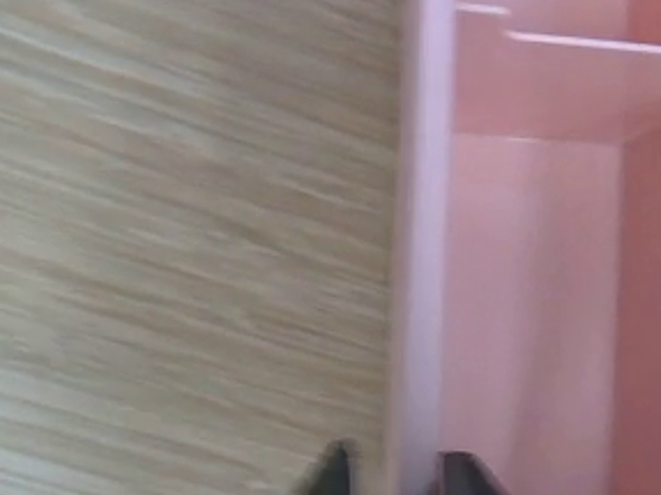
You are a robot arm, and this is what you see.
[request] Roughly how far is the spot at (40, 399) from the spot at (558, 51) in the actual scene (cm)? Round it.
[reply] About 13 cm.
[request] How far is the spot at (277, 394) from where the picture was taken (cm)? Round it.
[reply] About 21 cm.
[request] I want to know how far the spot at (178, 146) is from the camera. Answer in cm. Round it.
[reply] About 21 cm.
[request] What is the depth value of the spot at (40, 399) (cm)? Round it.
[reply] About 20 cm.
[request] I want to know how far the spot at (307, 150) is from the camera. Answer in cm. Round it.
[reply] About 22 cm.
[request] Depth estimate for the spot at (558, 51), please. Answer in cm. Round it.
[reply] About 16 cm.
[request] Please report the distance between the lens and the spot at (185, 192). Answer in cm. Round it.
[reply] About 21 cm.
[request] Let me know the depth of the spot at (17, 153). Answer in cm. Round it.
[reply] About 21 cm.
